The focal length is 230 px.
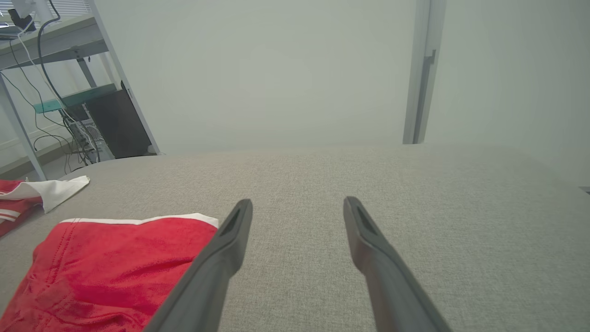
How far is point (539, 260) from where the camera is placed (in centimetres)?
19.8

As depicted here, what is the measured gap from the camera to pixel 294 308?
0.193m

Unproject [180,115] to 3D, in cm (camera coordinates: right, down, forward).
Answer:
(-43.3, -26.7, 86.5)

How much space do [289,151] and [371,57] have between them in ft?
1.313

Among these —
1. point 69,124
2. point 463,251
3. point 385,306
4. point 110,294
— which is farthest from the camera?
point 69,124

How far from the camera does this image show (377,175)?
1.132 ft

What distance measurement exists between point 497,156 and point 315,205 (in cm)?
33.6

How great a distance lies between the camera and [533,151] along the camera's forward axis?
0.667 metres

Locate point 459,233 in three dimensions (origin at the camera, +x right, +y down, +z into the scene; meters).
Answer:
(0.175, 0.051, 0.235)

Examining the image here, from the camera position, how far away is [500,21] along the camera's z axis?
52.9 cm

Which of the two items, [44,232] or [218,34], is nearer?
[44,232]

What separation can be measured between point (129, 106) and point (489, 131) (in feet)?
6.789

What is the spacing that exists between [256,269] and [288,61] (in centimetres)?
64.9

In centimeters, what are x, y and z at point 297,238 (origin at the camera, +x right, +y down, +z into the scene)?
(0.4, 6.0, 25.3)

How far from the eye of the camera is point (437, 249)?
0.222 m

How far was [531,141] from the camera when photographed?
658mm

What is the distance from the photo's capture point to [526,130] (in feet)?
2.116

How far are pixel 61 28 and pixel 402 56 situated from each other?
3.713 feet

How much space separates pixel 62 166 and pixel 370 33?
8.115ft

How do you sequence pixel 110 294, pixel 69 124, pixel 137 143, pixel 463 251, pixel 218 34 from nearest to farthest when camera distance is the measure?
pixel 110 294 → pixel 463 251 → pixel 218 34 → pixel 69 124 → pixel 137 143

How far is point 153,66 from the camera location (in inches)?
30.76

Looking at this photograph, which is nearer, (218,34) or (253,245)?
(253,245)
